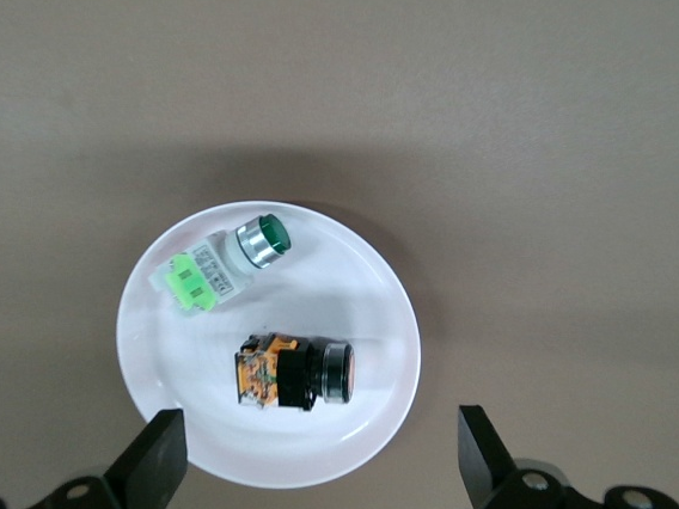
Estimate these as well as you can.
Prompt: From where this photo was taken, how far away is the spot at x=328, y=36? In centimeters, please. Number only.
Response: 25.5

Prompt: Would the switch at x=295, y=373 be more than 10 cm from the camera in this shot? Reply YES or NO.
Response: YES

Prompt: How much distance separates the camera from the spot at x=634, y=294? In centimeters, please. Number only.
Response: 27.0

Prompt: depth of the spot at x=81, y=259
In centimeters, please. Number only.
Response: 30.0

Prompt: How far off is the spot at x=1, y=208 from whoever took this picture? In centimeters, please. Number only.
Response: 29.7

